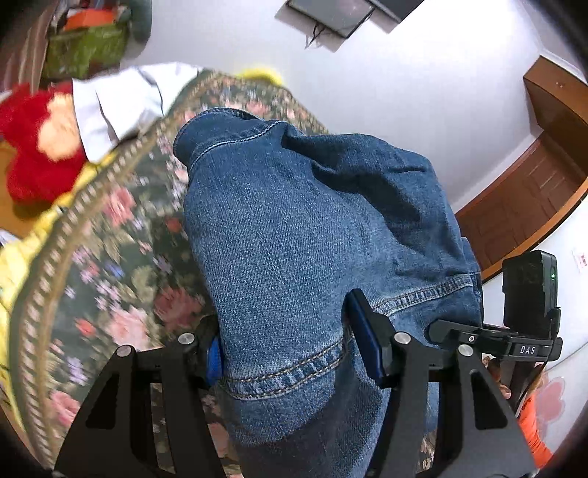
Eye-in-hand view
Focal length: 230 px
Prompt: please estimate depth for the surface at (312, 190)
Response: 14 centimetres, roughly.

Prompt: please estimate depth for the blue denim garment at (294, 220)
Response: 11 centimetres, roughly.

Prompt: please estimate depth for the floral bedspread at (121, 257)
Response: 21 centimetres, roughly.

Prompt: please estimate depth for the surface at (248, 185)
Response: 12 centimetres, roughly.

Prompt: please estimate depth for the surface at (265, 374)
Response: 8 centimetres, roughly.

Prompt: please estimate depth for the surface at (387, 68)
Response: 102 centimetres, roughly.

